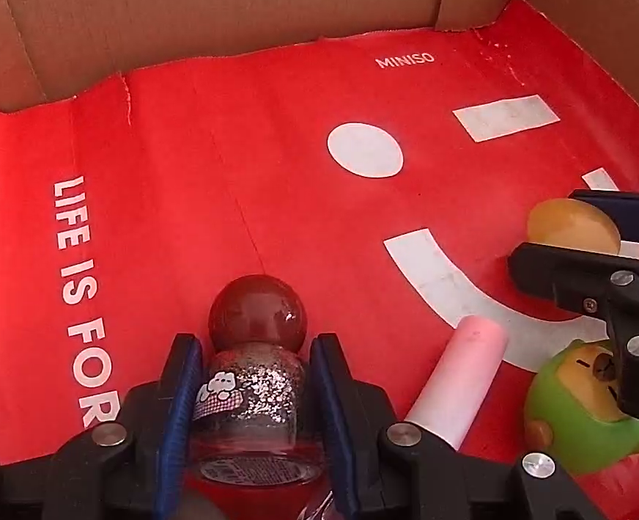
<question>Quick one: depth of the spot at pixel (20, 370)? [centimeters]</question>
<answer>11.6</answer>
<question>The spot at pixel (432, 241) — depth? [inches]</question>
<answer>6.3</answer>
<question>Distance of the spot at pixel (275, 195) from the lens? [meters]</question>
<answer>0.161</answer>
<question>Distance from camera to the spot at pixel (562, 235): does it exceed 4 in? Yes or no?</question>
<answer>Yes.</answer>
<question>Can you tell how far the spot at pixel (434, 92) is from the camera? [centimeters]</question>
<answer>20.8</answer>
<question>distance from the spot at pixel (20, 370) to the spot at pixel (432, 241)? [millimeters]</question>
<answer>146</answer>
